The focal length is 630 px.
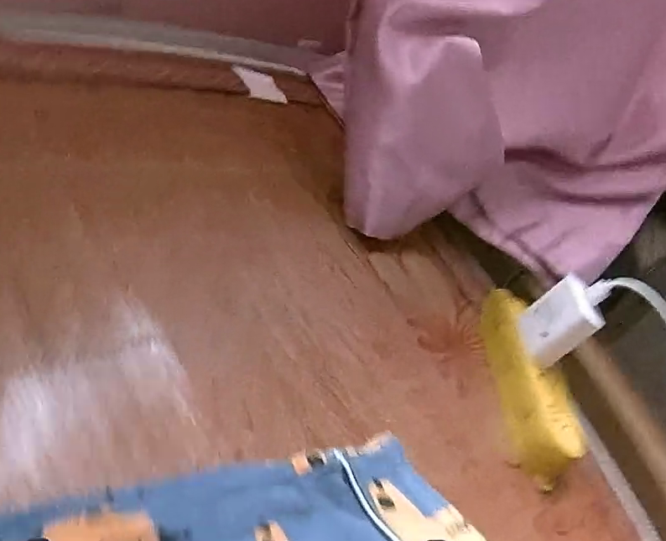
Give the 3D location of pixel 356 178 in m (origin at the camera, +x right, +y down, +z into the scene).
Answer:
(0.018, -0.070, 0.467)

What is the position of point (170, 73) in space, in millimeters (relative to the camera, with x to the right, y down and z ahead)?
(-124, -163, 474)

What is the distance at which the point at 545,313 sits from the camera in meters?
0.46

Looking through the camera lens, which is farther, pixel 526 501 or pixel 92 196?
pixel 526 501

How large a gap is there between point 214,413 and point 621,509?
15.13 inches

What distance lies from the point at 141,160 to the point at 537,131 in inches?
13.75

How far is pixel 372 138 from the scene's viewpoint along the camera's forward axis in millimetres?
461

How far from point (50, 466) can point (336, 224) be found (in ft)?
0.98

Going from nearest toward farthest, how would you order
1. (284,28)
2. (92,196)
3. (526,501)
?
(92,196) → (526,501) → (284,28)

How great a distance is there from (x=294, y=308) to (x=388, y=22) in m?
0.24

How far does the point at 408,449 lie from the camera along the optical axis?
351mm

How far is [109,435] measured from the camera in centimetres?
24.3

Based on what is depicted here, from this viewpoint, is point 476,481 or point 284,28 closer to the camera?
point 476,481

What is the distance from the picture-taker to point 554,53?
20.33 inches

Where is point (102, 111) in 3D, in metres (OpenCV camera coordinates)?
(-0.151, -0.114, 0.396)

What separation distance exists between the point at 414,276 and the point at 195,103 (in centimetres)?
21.8

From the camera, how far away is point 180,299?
0.32 meters

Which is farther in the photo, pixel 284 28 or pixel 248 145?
pixel 284 28

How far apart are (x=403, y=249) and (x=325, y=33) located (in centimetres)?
29.1

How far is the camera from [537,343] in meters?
0.45

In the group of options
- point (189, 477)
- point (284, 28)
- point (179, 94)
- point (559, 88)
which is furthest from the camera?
point (284, 28)

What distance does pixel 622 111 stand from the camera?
58.5 centimetres

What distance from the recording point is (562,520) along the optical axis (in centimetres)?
40.3
